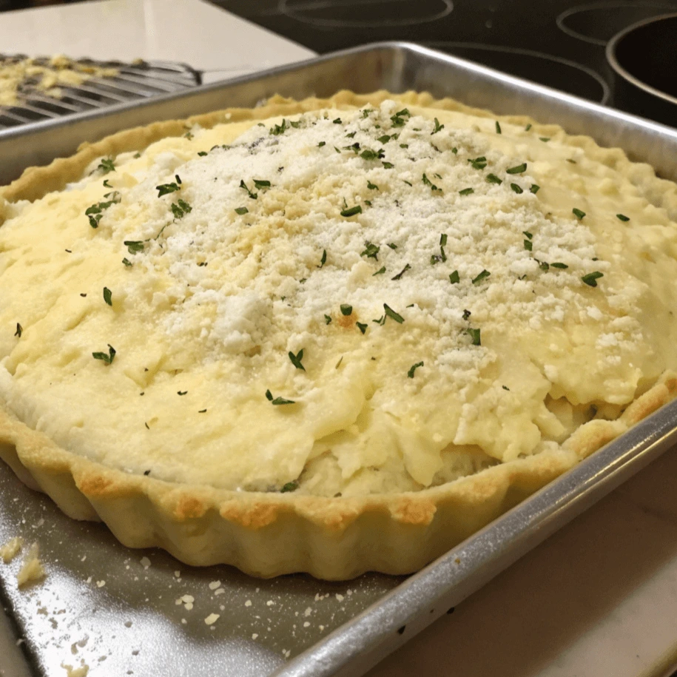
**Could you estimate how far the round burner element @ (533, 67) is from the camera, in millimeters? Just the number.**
845

